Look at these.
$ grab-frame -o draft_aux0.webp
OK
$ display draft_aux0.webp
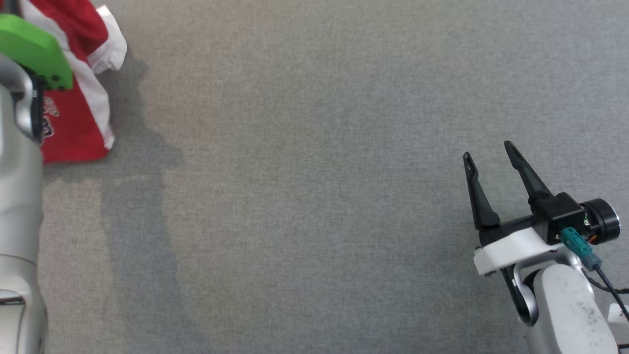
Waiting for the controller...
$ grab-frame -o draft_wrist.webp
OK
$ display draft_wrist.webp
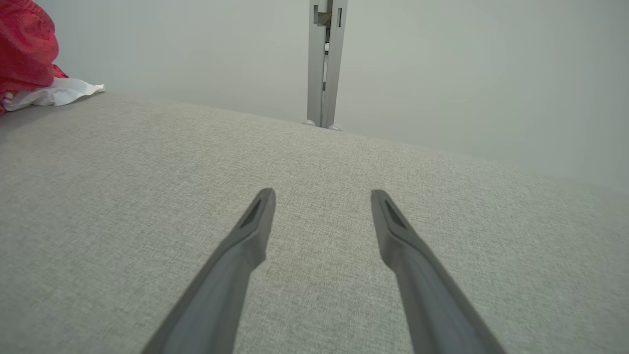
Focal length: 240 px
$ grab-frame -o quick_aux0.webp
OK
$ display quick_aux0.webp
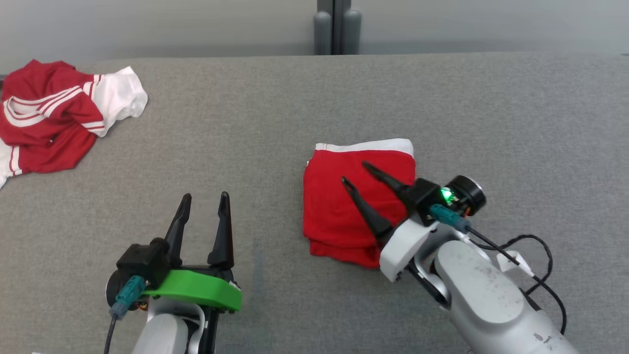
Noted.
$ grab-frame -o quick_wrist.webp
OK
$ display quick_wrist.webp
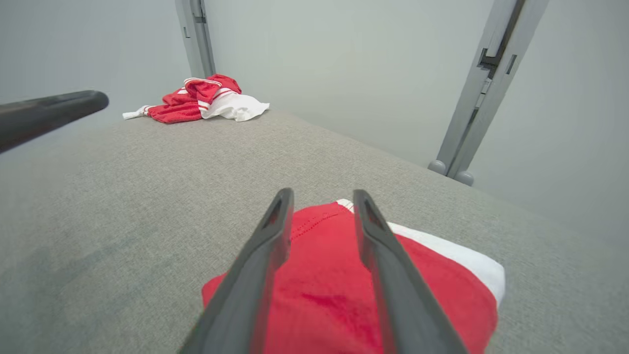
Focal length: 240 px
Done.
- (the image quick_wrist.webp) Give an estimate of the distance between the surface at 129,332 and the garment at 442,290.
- About 215 mm apart.
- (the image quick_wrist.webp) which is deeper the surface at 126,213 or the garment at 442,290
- The surface at 126,213 is the farther one.
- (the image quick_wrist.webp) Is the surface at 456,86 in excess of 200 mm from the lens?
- Yes
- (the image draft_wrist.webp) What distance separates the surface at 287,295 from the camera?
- Estimated at 144 mm.
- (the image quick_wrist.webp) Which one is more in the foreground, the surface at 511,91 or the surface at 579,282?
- Looks like the surface at 579,282.
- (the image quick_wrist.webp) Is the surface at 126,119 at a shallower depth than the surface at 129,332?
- No
